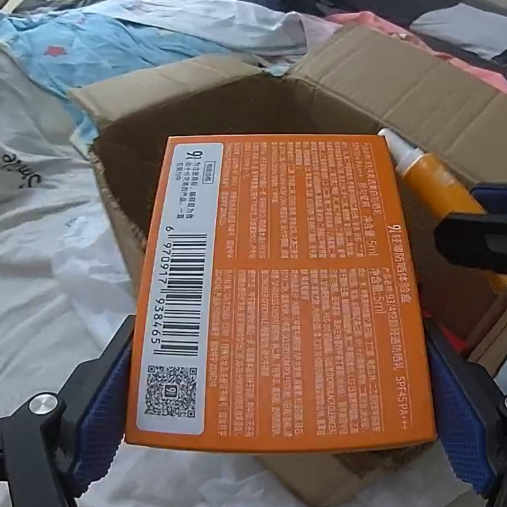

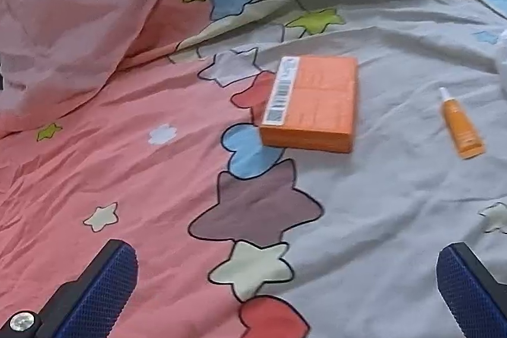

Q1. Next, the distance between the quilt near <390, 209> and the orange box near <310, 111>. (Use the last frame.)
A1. 10.3 centimetres.

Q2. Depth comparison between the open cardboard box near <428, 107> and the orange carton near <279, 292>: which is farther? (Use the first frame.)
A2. The open cardboard box.

